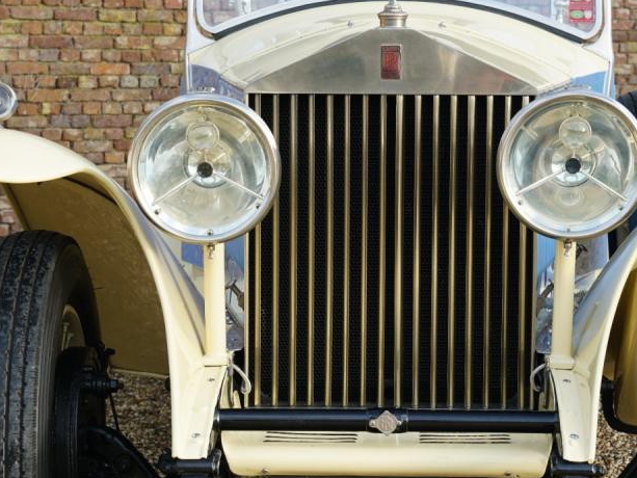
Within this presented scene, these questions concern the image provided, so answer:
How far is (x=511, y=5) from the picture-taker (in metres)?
3.94

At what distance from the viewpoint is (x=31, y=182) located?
121 inches

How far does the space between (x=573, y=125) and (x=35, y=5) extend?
5485mm

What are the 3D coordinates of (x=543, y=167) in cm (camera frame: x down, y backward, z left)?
(-16, -278, -52)

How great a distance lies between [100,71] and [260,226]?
499 cm

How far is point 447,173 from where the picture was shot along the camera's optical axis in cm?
305

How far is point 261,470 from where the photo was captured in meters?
2.86

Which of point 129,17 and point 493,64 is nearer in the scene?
point 493,64

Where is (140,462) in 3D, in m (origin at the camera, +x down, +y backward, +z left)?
(0.55, -3.01, 0.43)

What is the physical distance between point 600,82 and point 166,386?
9.71ft

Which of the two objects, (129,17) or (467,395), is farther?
(129,17)

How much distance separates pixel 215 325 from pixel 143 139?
52cm

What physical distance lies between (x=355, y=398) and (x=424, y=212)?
1.68ft

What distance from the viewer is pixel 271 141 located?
108 inches

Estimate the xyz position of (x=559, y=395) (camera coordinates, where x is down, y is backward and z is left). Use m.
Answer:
(0.37, -2.88, -0.58)

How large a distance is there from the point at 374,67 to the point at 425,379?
0.80 m

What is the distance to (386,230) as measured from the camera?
10.0 feet

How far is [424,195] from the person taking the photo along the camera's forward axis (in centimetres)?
305

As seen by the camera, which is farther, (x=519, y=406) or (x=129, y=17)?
(x=129, y=17)

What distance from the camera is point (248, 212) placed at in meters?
2.80

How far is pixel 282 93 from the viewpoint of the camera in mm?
3063
